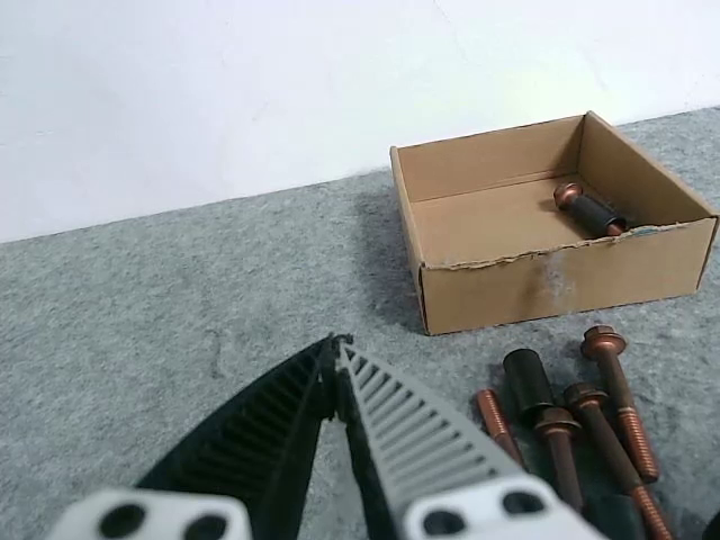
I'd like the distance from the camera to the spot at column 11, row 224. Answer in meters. Looks like 0.472 meters.
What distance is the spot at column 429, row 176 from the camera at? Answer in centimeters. Approximately 39.2 centimeters.
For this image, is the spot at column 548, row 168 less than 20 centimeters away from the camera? No
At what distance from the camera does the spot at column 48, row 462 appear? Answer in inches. It's roughly 10.3 inches from the lens.
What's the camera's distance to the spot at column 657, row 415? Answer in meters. Looks like 0.227 meters.
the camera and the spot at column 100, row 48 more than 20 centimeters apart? Yes
